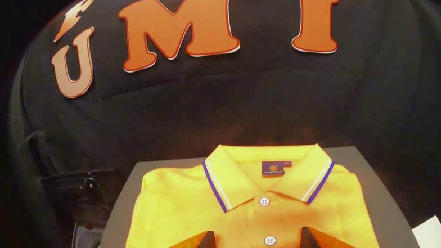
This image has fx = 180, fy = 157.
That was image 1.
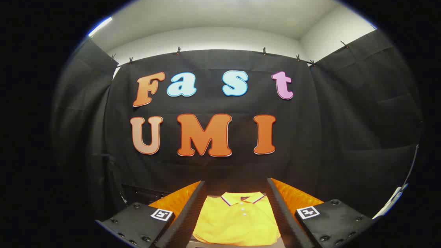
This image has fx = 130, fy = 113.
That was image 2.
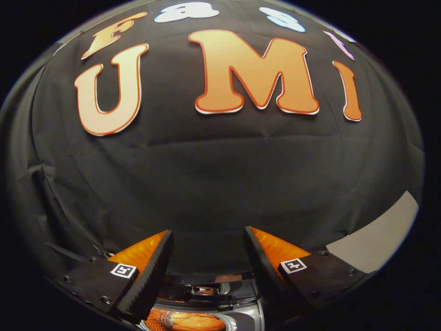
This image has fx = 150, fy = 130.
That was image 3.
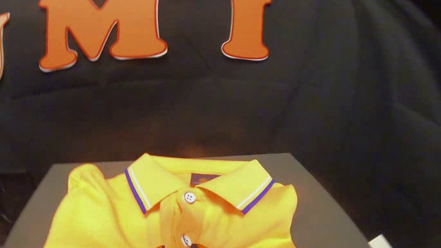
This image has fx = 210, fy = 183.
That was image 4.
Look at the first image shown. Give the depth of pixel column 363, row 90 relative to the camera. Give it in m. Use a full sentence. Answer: The estimated depth of pixel column 363, row 90 from the camera is 0.584 meters.
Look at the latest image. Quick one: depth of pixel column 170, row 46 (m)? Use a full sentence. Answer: The depth of pixel column 170, row 46 is 0.610 meters.
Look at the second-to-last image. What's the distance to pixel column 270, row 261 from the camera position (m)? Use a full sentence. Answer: Pixel column 270, row 261 appears at a camera distance of 0.077 meters.
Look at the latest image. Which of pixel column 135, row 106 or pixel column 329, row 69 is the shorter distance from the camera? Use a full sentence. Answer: Between pixel column 135, row 106 and pixel column 329, row 69, the one closer to the camera is pixel column 135, row 106.
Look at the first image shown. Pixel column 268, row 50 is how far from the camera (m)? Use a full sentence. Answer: Seen from the camera, pixel column 268, row 50 lies at a depth of 0.587 meters.
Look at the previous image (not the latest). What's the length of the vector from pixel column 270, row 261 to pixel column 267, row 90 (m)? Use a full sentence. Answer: The real-world distance between pixel column 270, row 261 and pixel column 267, row 90 is approximately 0.404 meters.
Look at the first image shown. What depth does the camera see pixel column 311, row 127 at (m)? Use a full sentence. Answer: The z-distance from the camera to pixel column 311, row 127 is 0.687 meters.
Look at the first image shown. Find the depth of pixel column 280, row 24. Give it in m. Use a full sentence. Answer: As far as I can tell, pixel column 280, row 24 is 0.533 meters from the camera.
